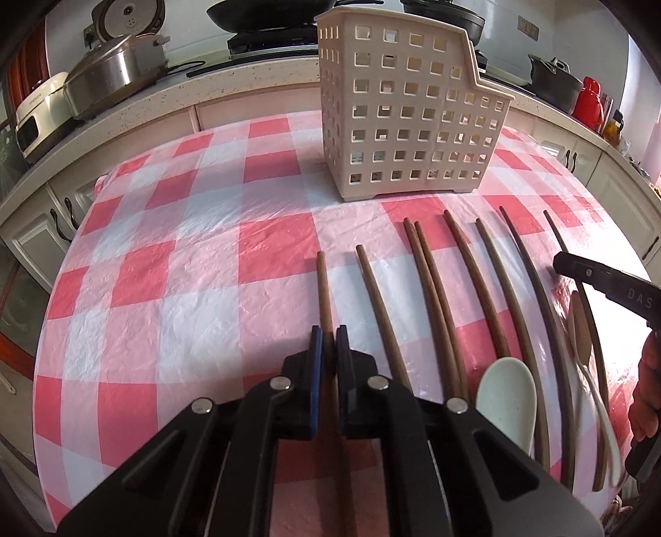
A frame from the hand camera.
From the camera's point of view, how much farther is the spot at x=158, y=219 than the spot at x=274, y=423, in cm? 12.9 cm behind.
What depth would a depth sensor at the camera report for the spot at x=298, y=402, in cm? The spot at x=298, y=402 sits about 7.4 cm away.
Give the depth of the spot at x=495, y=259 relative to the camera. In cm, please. Depth: 16.0 cm.
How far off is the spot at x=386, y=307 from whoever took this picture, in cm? Maybe 14.2 cm.
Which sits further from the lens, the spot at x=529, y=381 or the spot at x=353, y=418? I'd go with the spot at x=529, y=381.
